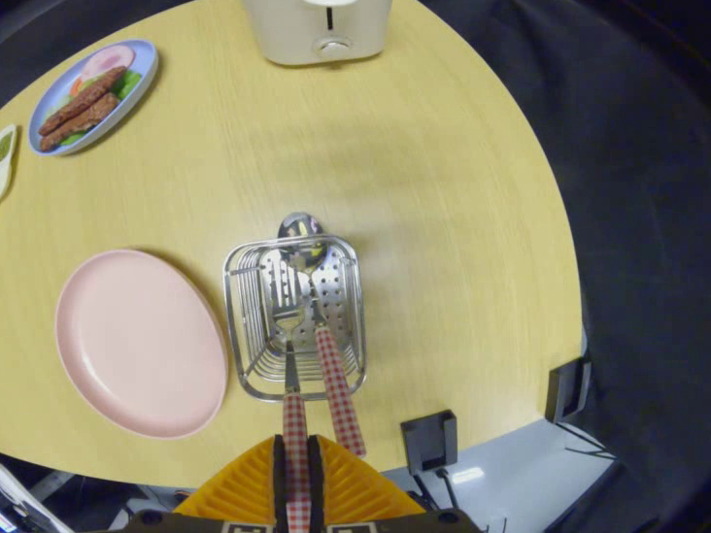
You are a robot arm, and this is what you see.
Along the camera's viewing axis, the black clamp @ (429, 439) is 26 cm out.
The estimated depth of the pink plate @ (140, 343) from the camera is 24 cm.
Point (204, 239) lies at roughly 25 cm from the camera.
Between point (489, 468) and point (501, 333), the one lying at greater depth is point (489, 468).
The 3D distance between the black clamp @ (429, 439) and the pink plate @ (140, 343) comes to 31 cm.
Point (132, 390) appears at a camera distance of 24 cm.
From where the picture was taken, point (84, 199) is about 23 cm away.
The distance from the camera to point (368, 309) is 27 cm.
